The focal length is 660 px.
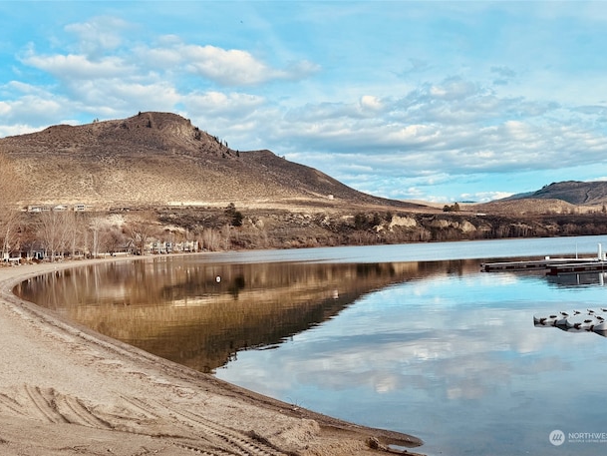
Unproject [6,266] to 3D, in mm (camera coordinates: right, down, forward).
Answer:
(-29959, 3925, 66473)

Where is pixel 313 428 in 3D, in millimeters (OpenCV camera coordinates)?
(160, 3208, 10523)

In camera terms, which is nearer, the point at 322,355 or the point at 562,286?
the point at 322,355

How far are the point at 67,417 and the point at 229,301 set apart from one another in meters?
22.1

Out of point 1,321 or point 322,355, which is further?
point 1,321

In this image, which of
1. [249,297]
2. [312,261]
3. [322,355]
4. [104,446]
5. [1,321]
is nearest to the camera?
[104,446]

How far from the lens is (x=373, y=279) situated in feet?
148

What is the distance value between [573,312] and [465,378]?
11.0 meters

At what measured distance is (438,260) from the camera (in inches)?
2677

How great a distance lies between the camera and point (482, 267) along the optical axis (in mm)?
52955

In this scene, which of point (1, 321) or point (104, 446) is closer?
point (104, 446)

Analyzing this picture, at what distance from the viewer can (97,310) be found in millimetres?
30614

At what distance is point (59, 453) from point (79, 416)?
221cm

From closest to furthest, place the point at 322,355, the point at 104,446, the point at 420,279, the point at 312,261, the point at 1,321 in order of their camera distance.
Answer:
1. the point at 104,446
2. the point at 322,355
3. the point at 1,321
4. the point at 420,279
5. the point at 312,261

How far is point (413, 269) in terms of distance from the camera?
179ft

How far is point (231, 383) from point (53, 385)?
154 inches

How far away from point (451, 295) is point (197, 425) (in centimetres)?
2501

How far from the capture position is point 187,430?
33.5 feet

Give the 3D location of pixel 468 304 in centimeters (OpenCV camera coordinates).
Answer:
(747, 347, 2963)

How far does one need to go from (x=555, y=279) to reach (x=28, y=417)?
3905 centimetres

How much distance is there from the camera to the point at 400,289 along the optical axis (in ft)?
123

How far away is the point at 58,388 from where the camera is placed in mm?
12713

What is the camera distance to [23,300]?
3311 cm
